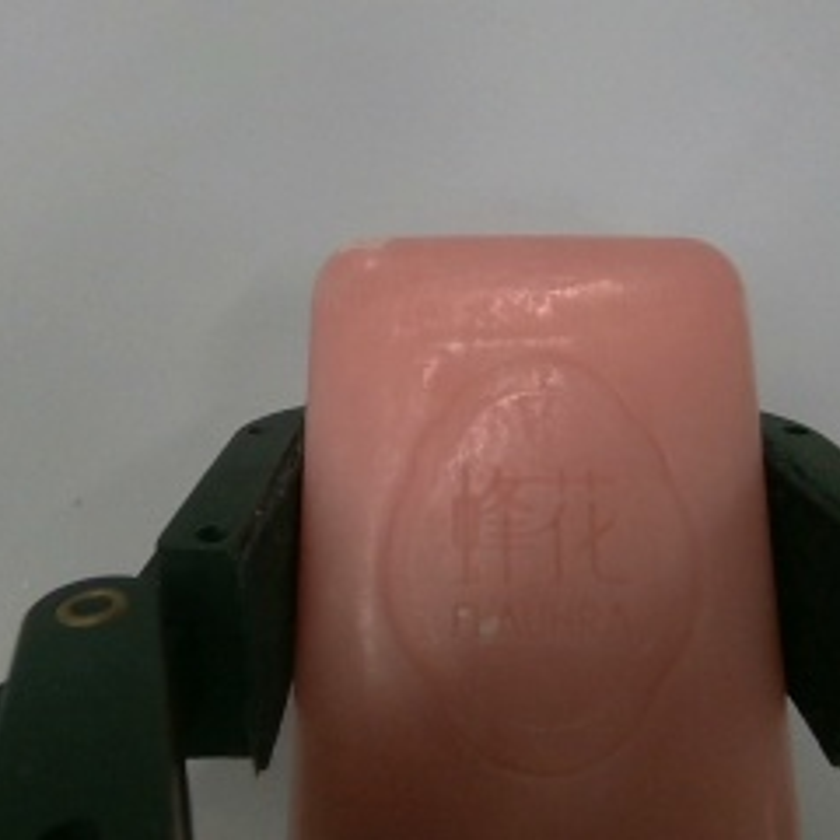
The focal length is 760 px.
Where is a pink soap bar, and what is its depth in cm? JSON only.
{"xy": [537, 684], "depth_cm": 7.5}
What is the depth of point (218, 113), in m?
0.129
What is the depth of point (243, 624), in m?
0.068
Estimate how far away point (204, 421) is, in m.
0.116
